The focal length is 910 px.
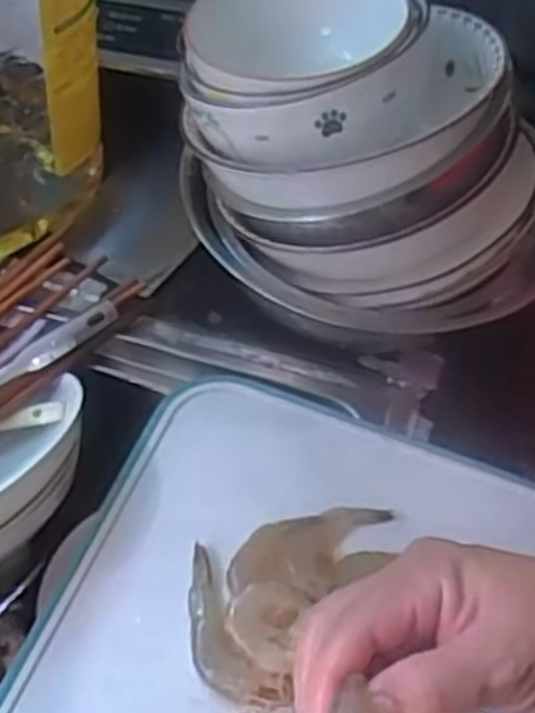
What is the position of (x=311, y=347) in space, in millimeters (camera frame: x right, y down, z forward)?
(26, -6, 568)

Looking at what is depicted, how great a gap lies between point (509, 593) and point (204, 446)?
0.219 meters

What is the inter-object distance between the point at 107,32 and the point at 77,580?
15.19 inches

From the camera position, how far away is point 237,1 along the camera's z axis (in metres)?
0.516

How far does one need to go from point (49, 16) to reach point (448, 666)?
37.2cm

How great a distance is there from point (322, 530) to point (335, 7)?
29.1cm

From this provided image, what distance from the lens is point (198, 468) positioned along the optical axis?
0.509m

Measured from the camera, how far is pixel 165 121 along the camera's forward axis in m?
0.678

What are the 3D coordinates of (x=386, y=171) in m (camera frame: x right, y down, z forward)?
(0.059, -0.093, 0.466)

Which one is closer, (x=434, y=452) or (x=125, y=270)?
(x=434, y=452)

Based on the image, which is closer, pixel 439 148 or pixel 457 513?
pixel 439 148

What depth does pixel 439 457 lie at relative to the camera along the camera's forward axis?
0.524 metres

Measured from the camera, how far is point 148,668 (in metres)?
0.437

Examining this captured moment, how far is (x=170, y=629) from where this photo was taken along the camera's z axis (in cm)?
45.0

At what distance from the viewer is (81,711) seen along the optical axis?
0.421m

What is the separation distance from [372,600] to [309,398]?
219 millimetres

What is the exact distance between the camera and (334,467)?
517mm

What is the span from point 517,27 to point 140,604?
1.615 ft

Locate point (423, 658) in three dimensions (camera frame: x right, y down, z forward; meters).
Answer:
(0.052, 0.103, 0.325)

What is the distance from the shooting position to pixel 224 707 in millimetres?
428

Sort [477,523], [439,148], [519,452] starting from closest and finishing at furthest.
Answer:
1. [439,148]
2. [477,523]
3. [519,452]

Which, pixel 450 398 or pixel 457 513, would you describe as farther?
pixel 450 398

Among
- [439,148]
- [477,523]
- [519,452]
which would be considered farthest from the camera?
[519,452]
